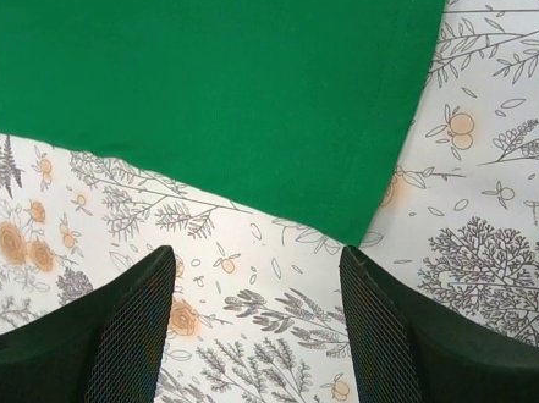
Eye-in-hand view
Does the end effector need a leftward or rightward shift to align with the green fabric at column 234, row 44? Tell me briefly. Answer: The answer is left.
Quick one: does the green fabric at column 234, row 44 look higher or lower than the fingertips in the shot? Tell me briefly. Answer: In the shot, the green fabric at column 234, row 44 appears higher than the fingertips.
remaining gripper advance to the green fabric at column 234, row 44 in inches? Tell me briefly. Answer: Approx. 5.8 inches.
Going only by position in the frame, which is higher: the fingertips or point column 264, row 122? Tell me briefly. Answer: Point column 264, row 122 is higher in the frame.
